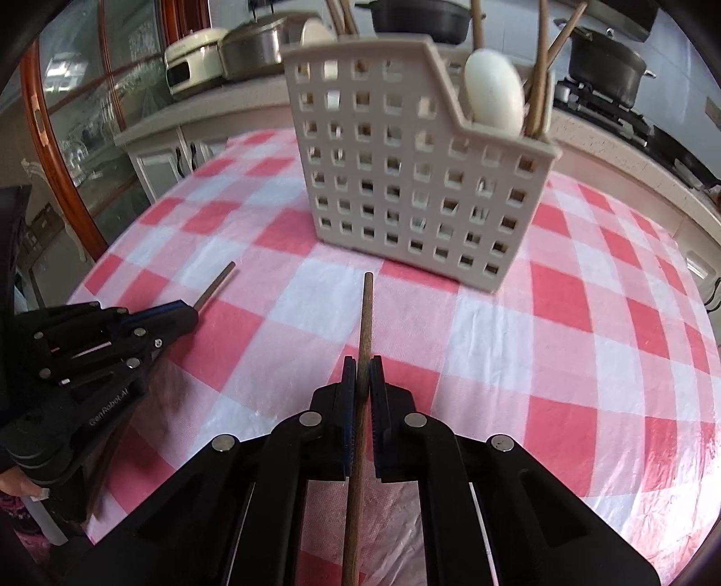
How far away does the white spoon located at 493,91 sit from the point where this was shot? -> About 10.3 centimeters from the camera.
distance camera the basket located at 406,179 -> It's about 14.1 centimeters away.
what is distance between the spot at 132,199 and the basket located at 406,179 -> Around 130.9 centimeters, point to point.
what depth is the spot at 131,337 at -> Depth: 10.9 centimeters.
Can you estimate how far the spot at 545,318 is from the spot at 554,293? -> Around 3.0 centimeters.
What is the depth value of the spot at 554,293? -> Roughly 17.6 centimeters.
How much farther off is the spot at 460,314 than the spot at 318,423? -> By about 9.6 centimeters.
